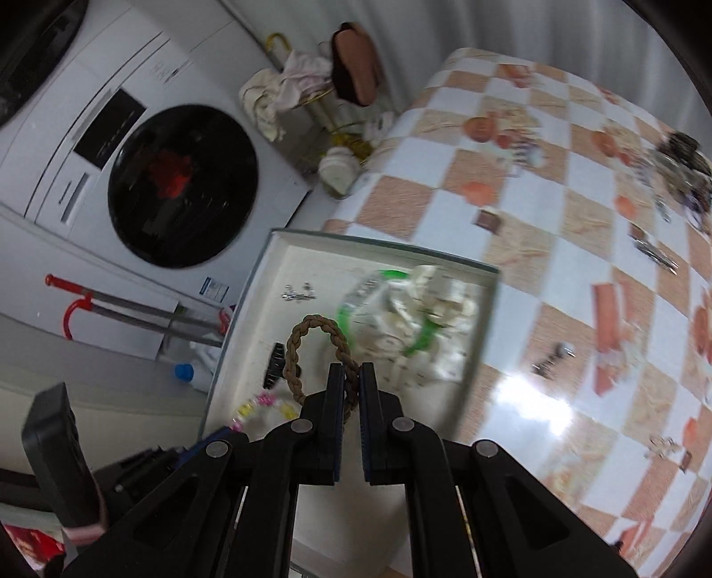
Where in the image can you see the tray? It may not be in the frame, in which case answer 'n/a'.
(471, 373)
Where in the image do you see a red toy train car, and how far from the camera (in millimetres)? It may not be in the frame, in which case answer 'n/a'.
n/a
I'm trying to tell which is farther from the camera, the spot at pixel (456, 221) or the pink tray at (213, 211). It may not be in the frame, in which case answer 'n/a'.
n/a
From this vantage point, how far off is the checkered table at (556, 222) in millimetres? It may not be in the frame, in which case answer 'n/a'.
189
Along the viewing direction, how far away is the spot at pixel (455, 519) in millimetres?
39
